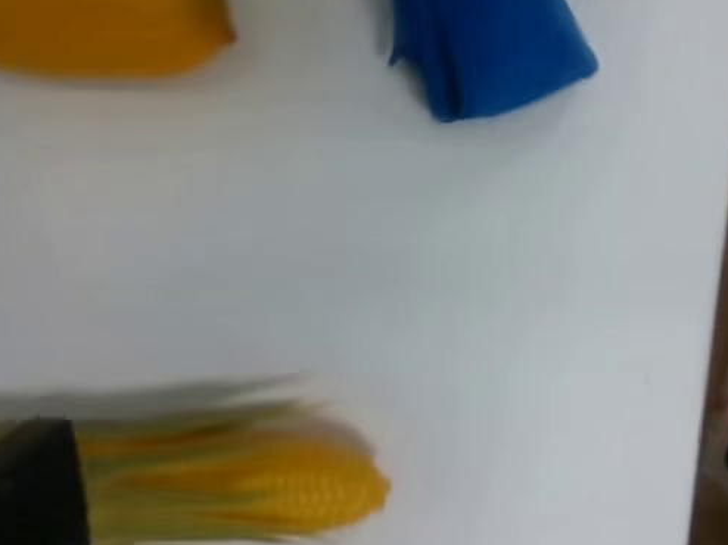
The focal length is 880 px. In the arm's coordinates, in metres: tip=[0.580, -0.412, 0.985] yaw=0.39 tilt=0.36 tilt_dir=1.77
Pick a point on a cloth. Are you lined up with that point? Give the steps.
Cloth: pixel (488, 30)
Where the gripper would land: (405, 313)
Error right in the image ≈ 0.025 m
Error up in the image ≈ 0.100 m
Image right, in the arm's axes = (cos(yaw), sin(yaw)) = (cos(0.39), sin(0.39)) = (0.925, 0.380)
Image up, in the arm's axes = (-sin(yaw), cos(yaw)) = (-0.380, 0.925)
Move = error right × image right + error up × image up = 0.025 × (0.925, 0.380) + 0.100 × (-0.380, 0.925) = (-0.015, 0.102) m
New position = tip + move = (0.580, -0.412) + (-0.015, 0.102) = (0.565, -0.310) m
Distance to move = √((-0.015)² + 0.102²) = 0.103 m
Lined up (within 0.02 m)? 0.103 ≥ 0.02, so no
